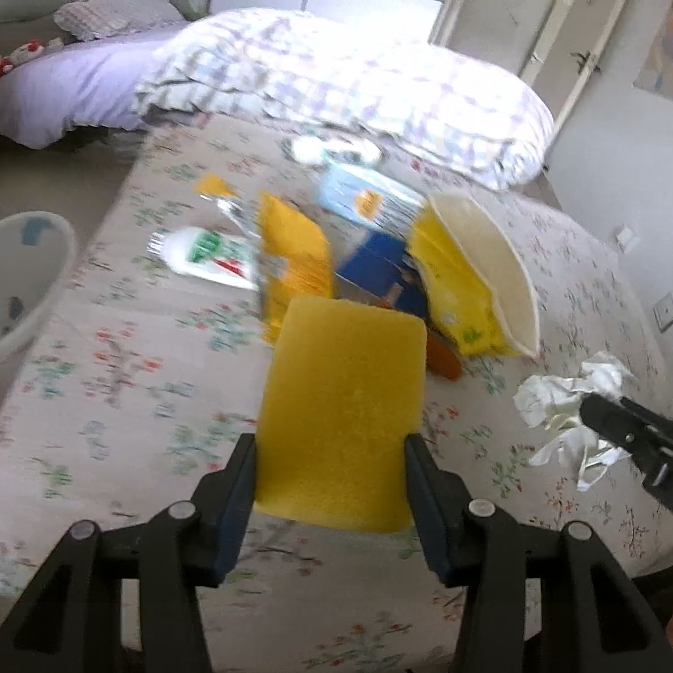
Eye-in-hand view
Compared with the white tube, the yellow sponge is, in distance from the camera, closer.
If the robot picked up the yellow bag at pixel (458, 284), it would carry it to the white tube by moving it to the left in the frame.
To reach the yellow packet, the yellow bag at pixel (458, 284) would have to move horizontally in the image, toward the left.
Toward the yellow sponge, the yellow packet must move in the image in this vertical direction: down.
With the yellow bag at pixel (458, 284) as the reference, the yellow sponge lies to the left in the picture.
